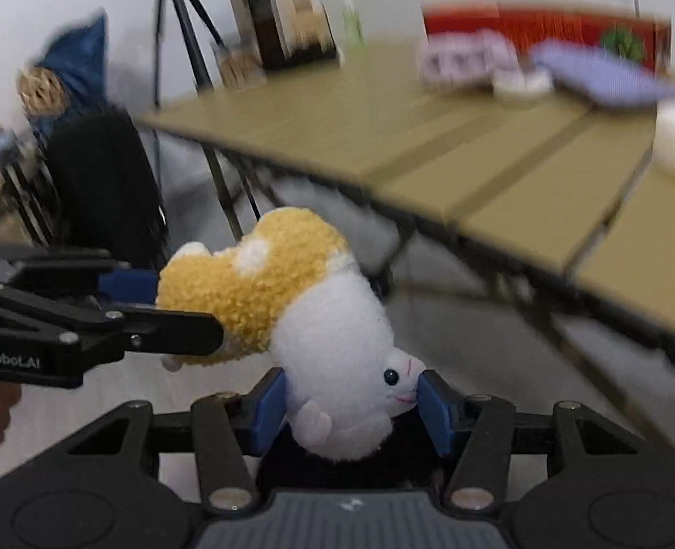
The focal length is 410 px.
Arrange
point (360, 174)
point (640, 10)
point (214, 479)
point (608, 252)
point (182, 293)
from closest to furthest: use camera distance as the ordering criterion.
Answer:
point (214, 479)
point (608, 252)
point (182, 293)
point (360, 174)
point (640, 10)

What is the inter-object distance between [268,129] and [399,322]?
55.2 centimetres

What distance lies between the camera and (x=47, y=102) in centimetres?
92.7

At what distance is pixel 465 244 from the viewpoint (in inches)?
6.45

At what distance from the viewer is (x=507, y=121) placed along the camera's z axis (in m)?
0.27

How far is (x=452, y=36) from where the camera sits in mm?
487

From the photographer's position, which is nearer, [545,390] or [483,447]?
[483,447]

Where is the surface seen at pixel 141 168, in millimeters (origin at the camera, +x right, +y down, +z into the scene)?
(-552, -297, 1033)

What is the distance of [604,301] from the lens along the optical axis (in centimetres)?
12.0

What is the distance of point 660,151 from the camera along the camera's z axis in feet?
0.58

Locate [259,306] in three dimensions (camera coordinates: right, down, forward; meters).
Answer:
(-0.033, 0.014, 0.174)

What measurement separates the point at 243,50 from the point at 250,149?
49.3 centimetres

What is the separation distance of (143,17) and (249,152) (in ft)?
4.31

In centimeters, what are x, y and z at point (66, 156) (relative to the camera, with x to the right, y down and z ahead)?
(-69.3, -30.2, 84.8)

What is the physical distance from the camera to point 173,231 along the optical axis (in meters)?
1.44

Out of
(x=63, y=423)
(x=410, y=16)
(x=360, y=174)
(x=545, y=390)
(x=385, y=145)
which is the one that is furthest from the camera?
(x=410, y=16)

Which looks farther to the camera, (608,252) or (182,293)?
(182,293)

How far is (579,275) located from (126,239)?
1.13m

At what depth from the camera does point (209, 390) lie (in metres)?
0.79

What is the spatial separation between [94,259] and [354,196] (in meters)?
0.16

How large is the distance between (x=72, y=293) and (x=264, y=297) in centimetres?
12.4

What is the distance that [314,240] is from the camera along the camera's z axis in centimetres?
18.2
